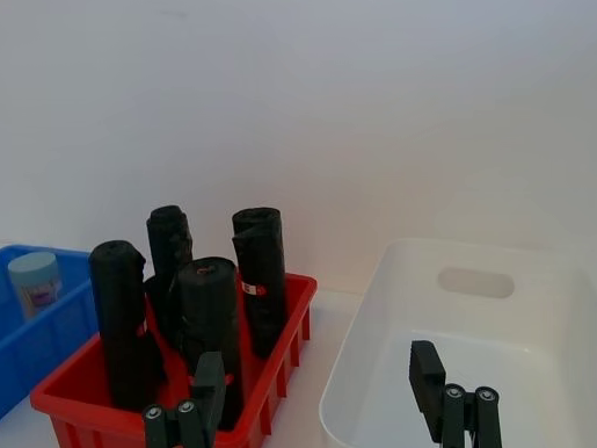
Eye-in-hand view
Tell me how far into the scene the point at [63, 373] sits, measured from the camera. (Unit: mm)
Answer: 378 millimetres
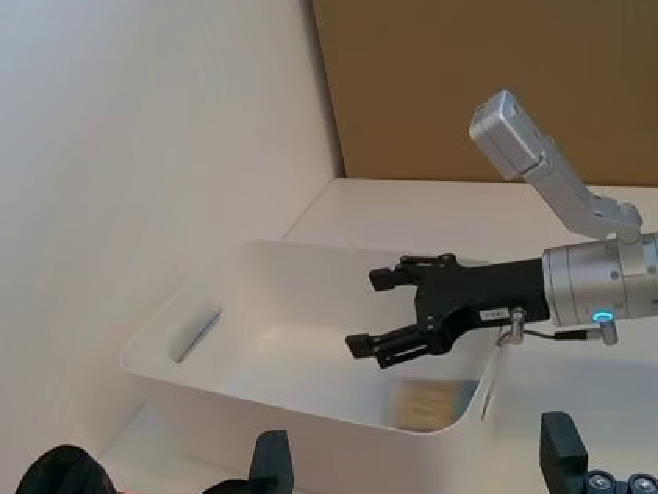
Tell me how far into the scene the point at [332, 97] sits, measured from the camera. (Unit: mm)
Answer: 979 millimetres
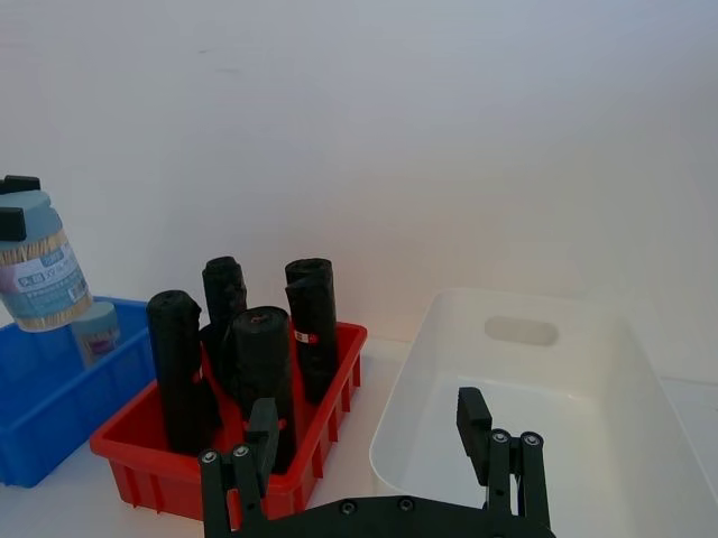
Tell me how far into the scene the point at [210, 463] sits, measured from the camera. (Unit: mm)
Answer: 139 millimetres
